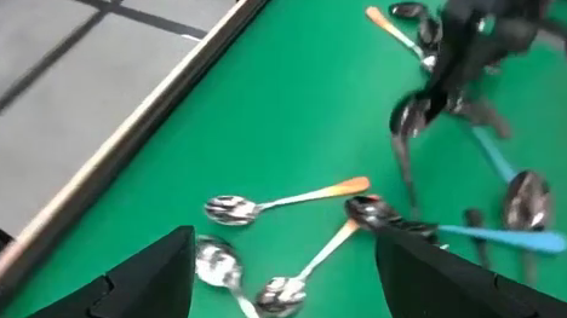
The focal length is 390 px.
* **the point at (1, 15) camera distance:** 193.2 cm.
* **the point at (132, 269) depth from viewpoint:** 7.4 cm.
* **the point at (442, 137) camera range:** 44.9 cm.
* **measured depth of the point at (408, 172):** 42.2 cm.
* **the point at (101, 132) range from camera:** 150.0 cm.
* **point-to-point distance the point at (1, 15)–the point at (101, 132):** 107.1 cm.
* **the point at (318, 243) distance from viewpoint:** 37.5 cm.
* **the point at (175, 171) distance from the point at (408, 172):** 24.9 cm.
